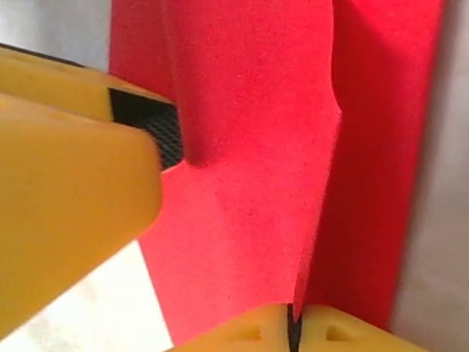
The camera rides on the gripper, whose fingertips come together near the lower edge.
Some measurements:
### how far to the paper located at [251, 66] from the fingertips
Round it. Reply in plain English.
The gap from the gripper tips to the paper located at [251, 66] is around 2 inches.

